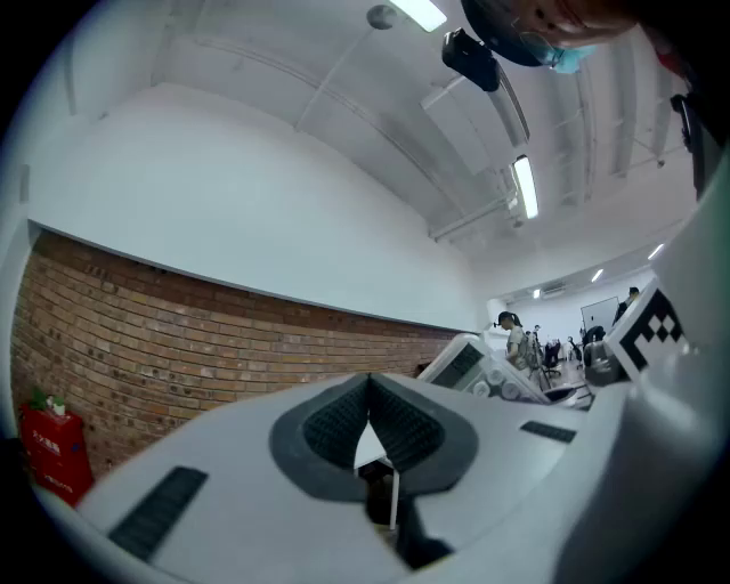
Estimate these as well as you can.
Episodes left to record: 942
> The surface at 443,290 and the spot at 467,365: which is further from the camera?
The surface at 443,290.
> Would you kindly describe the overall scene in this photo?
This is a wide fisheye view of an indoor room with a pale ceiling, bright strip lights and a wall that is brick below and white above. Dark gripper jaws are in the foreground, with a black and white square marker to the right. People and equipment can be seen in the background on the right.
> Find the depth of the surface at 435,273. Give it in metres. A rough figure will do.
2.1 meters.
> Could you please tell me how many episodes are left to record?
942 episodes
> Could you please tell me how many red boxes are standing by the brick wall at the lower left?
One red box
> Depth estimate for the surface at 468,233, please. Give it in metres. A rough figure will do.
2.7 meters.
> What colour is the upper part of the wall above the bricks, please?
White
